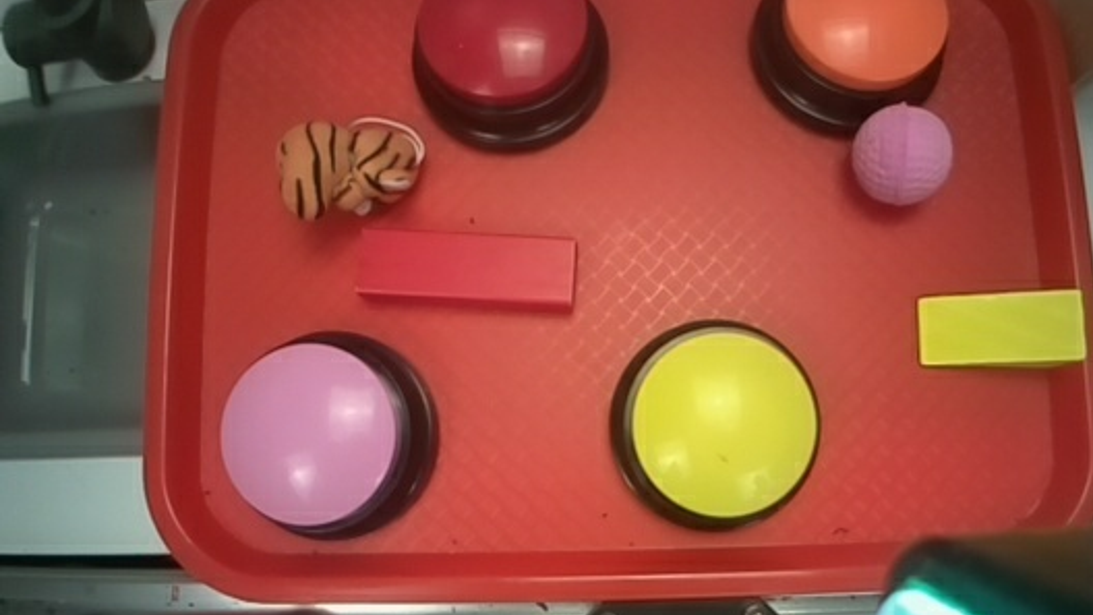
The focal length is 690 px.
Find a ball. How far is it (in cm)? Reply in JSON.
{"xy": [901, 156], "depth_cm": 27.8}
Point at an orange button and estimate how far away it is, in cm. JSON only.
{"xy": [862, 21], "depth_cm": 27.9}
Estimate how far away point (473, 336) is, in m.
0.306
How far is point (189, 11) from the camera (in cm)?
30.9
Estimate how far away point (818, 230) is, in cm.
30.9
